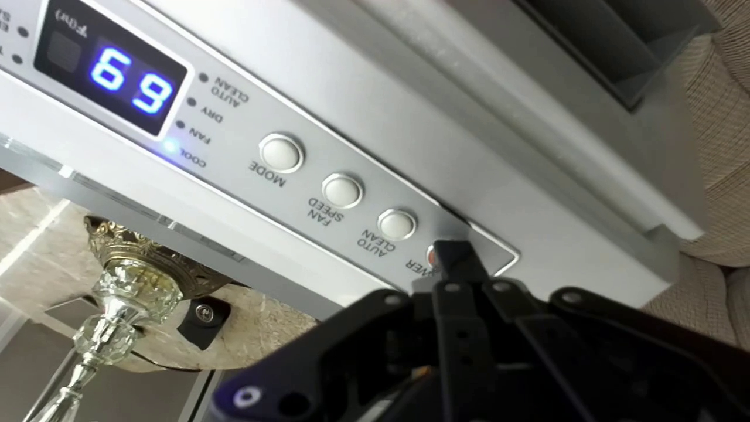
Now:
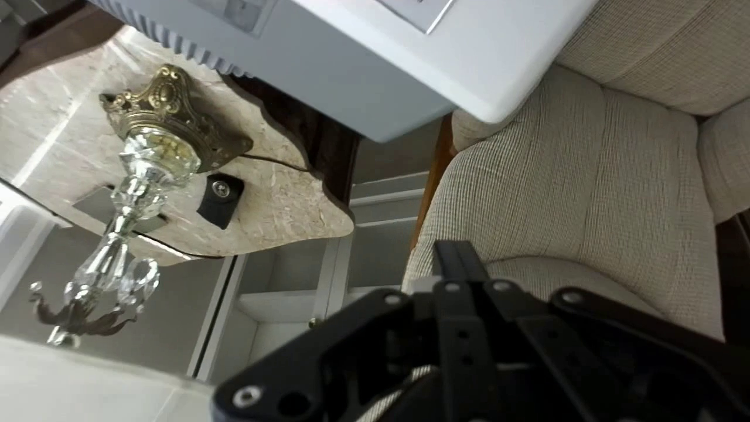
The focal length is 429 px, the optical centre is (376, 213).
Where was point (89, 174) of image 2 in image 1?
[67, 284]
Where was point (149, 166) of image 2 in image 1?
[122, 305]
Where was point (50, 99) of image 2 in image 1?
[33, 216]
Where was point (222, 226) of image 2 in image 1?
[203, 348]
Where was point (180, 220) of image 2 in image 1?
[159, 333]
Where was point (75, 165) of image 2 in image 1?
[52, 275]
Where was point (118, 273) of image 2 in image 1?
out of view
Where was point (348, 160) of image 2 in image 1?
hidden
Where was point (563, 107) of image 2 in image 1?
hidden
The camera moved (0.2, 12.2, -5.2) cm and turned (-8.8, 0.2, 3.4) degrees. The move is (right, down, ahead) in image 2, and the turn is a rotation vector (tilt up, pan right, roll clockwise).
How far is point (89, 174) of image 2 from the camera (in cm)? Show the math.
Match in image 1: (67, 284)
Lens distortion: small
Corrected for the turn = (67, 284) rotated by (8.8, -0.2, -3.4) degrees = (73, 236)
Parallax in y = 236 - 174 = 62 px
Pixels from centre = 236 - 213 = 23 px
Depth = (focal length * move down - pixels from centre * move ahead) / parallax = (429 * 12.2 - 23 * (-5.2)) / 62 = (5233.8 - (-119.6)) / 62 = 5353.4 / 62 = 86.3 cm
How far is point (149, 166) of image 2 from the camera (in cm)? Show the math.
Match in image 1: (122, 305)
Lens distortion: small
Corrected for the turn = (122, 305) rotated by (8.8, -0.2, -3.4) degrees = (130, 252)
Parallax in y = 252 - 166 = 86 px
Pixels from centre = 252 - 213 = 39 px
Depth = (focal length * move down - pixels from centre * move ahead) / parallax = (429 * 12.2 - 39 * (-5.2)) / 86 = (5233.8 - (-202.8)) / 86 = 5436.6 / 86 = 63.2 cm
